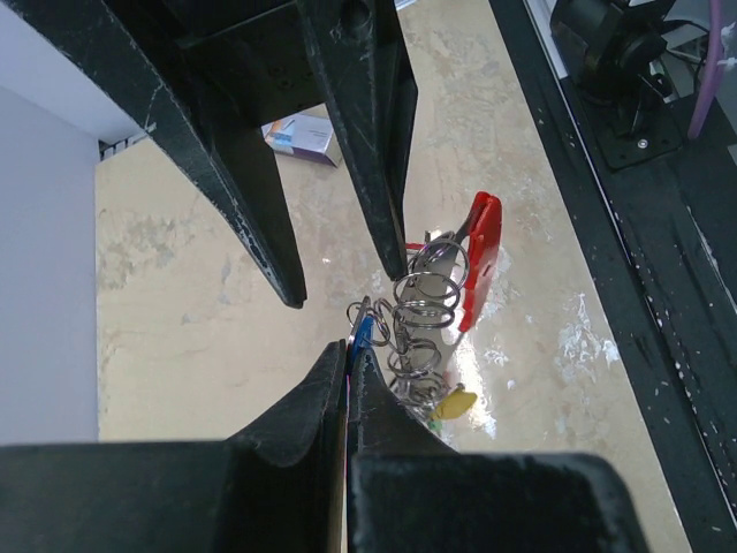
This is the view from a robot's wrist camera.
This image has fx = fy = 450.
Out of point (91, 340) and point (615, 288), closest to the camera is point (615, 288).
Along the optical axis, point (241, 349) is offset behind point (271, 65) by 17.5 inches.
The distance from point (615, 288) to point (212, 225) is 21.1 inches.
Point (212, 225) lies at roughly 26.1 inches from the camera.
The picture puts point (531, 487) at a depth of 1.3 inches.
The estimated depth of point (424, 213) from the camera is 21.3 inches.
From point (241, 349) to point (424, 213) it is 11.7 inches.
